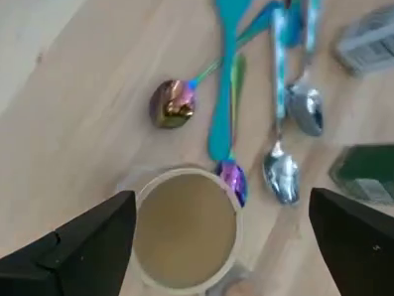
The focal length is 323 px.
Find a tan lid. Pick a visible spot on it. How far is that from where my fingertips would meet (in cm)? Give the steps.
Where the fingertips would meet: at (221, 199), depth ≈ 11.0 cm
Tan lid: at (187, 229), depth ≈ 14.2 cm
Forward = object depth − fingertip depth = 14.2 − 11.0 = 3.2 cm
Right of the fingertips ≈ -1.2 cm
Down from the fingertips ≈ 1.9 cm
Distance = √(forward² + right² + down²) = √(3.2² + (-1.2)² + 1.9²) = 3.9 cm
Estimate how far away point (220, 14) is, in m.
0.279
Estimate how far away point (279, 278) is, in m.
0.292
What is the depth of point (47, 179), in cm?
22.8
